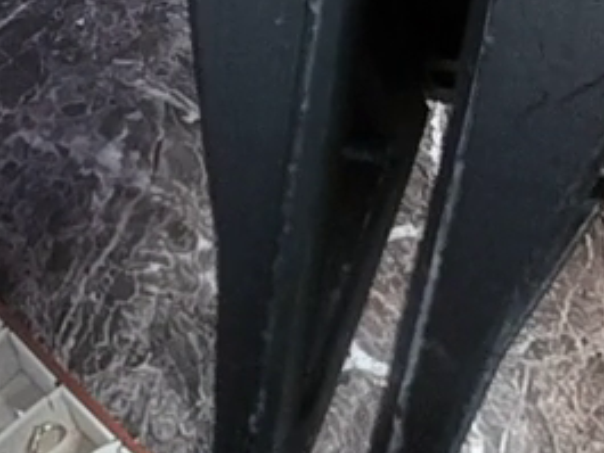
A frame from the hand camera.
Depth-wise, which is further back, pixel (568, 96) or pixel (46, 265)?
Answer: pixel (46, 265)
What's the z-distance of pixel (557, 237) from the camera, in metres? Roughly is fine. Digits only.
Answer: 0.08
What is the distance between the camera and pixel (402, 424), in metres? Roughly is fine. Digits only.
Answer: 0.08
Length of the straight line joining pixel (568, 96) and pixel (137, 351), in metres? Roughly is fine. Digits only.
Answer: 0.21
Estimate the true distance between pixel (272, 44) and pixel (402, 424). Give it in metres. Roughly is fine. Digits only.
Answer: 0.04
